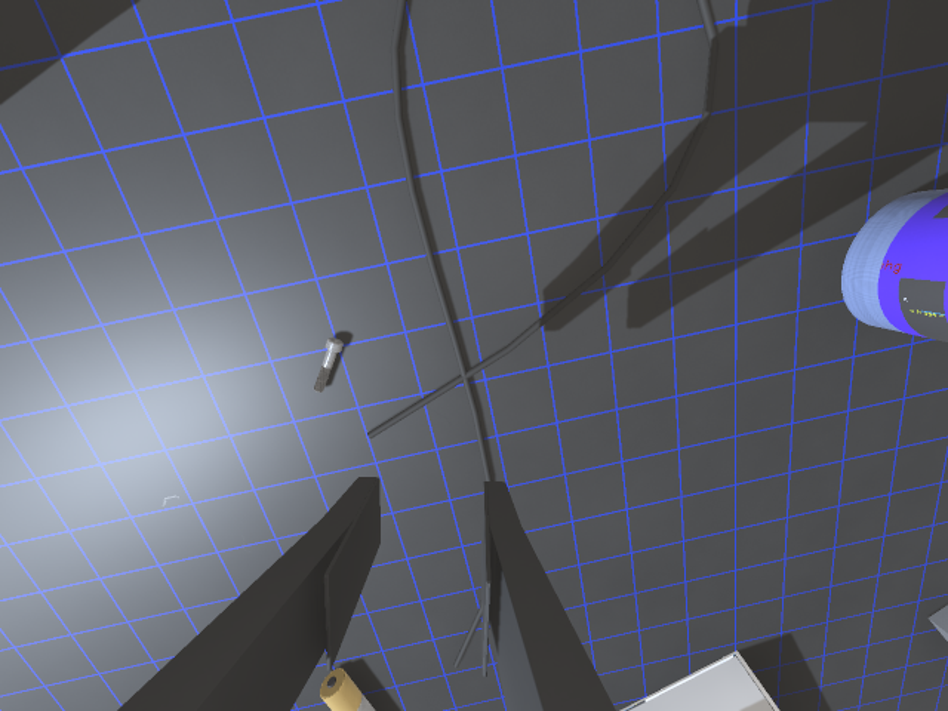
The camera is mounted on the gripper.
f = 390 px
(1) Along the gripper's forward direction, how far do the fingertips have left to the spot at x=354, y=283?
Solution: ~65 millimeters
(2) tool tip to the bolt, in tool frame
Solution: left: 48 millimeters, up: 26 millimeters and forward: 63 millimeters
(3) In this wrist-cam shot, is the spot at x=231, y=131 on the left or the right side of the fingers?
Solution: left
